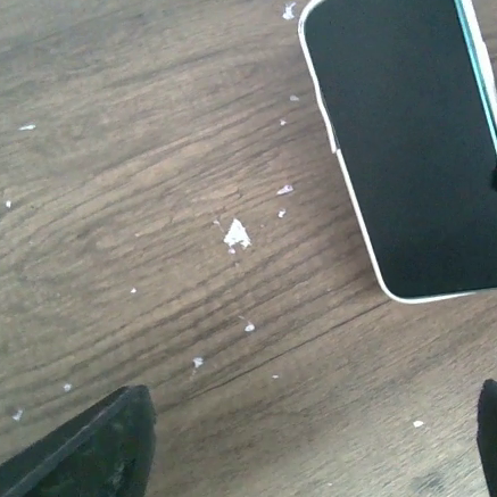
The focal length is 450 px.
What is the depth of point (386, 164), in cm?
20.2
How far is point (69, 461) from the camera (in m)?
0.06
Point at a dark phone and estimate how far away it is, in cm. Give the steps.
Position in the image: (384, 36)
Edges: (337, 153), (490, 113)
Apparent size = sqrt((490 - 337)^2 + (153 - 113)^2) = 158 px
Real size ≈ 6.9 cm
Distance from the camera = focal length * real size / apparent size = 450 * 6.9 / 158 = 19.7 cm
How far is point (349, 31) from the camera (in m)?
0.20
